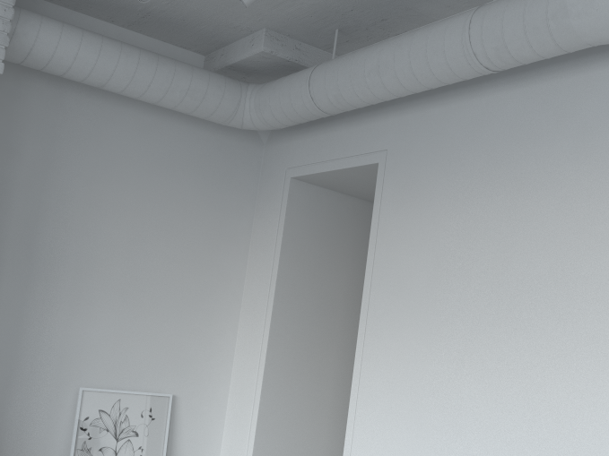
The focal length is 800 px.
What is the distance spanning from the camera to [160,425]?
17.2 feet

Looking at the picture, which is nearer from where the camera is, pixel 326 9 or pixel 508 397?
pixel 508 397

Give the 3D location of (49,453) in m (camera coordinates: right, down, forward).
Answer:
(-1.56, 1.38, 4.87)

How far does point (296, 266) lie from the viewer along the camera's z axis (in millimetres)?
5470

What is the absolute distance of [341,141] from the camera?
5.04 metres

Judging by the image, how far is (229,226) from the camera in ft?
18.5

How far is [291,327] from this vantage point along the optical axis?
214 inches

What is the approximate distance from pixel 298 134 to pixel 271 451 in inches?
84.7

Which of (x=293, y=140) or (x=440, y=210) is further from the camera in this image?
(x=293, y=140)

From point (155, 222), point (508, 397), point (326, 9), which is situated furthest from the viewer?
point (155, 222)

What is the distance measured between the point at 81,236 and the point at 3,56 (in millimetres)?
1272

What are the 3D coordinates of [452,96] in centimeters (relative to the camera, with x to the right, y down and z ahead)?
(79, -71, 427)

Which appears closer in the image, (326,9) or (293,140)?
(326,9)

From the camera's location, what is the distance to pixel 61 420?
16.1 feet

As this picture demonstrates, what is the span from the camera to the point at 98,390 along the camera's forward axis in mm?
5019

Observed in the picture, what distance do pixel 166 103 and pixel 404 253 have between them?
1807 mm

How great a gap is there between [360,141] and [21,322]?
2.33 metres

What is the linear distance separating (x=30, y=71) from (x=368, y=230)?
2.54 meters

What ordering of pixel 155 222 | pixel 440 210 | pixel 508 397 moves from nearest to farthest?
pixel 508 397
pixel 440 210
pixel 155 222

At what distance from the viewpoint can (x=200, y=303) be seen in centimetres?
549

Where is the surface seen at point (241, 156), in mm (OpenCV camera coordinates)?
(-451, -515, 5721)

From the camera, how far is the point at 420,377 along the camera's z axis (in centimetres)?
407

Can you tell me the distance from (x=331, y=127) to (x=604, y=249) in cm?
226
